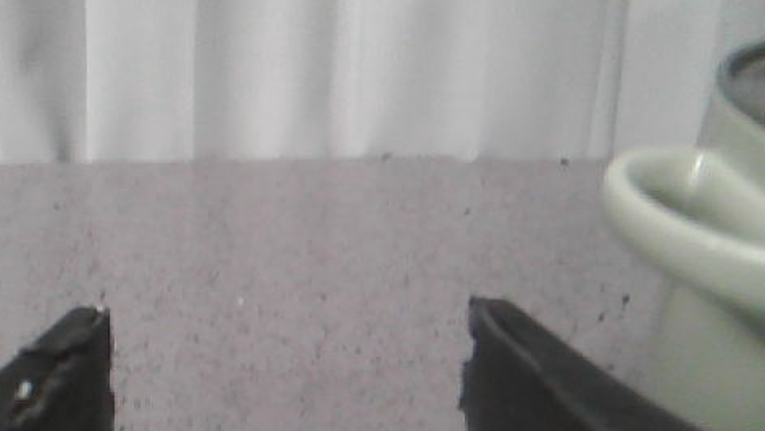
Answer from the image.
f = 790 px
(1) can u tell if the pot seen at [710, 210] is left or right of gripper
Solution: Right.
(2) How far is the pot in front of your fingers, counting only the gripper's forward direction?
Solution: 8 centimetres.
